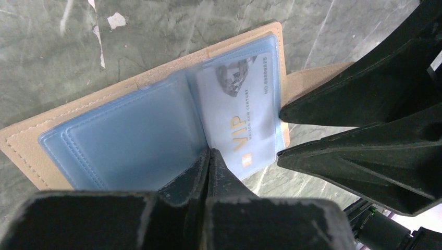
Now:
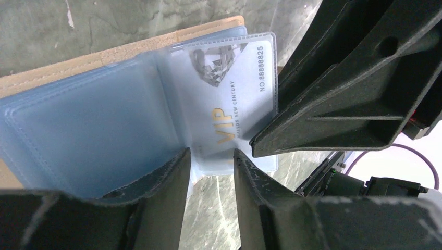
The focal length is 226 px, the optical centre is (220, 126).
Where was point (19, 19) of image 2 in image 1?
[60, 63]
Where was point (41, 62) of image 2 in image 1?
[74, 97]
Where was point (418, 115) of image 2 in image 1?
out of view
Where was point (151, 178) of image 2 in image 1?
on the gripper
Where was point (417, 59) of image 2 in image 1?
out of view
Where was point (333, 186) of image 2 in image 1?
[370, 226]
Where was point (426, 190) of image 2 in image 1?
out of view
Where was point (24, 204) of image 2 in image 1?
on the gripper
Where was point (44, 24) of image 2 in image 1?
[80, 65]
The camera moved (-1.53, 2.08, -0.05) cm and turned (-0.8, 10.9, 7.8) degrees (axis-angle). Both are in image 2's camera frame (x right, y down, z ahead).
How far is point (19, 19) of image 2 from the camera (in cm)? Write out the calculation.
In image 1: (60, 63)
Lens distortion: small
Corrected for the turn = (60, 63) rotated by (0.8, -10.9, -7.8) degrees = (-26, 77)
Disparity in y = 77 − 19 = 58 px
Pixels from centre = 77 − 126 = -49 px
Depth = (focal length × move down − pixels from centre × move ahead) ÷ disparity = (226 × 2.08 − (-49) × (-0.05)) ÷ 58 = (470.08 − 2.45) ÷ 58 = 467.63 ÷ 58 = 8.1 cm
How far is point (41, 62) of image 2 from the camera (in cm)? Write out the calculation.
In image 1: (74, 97)
Lens distortion: small
Corrected for the turn = (74, 97) rotated by (0.8, -10.9, -7.8) degrees = (0, 115)
Disparity in y = 115 − 62 = 53 px
Pixels from centre = 115 − 126 = -11 px
Depth = (focal length × move down − pixels from centre × move ahead) ÷ disparity = (226 × 2.08 − (-11) × (-0.05)) ÷ 53 = (470.08 − 0.55) ÷ 53 = 469.53 ÷ 53 = 8.9 cm
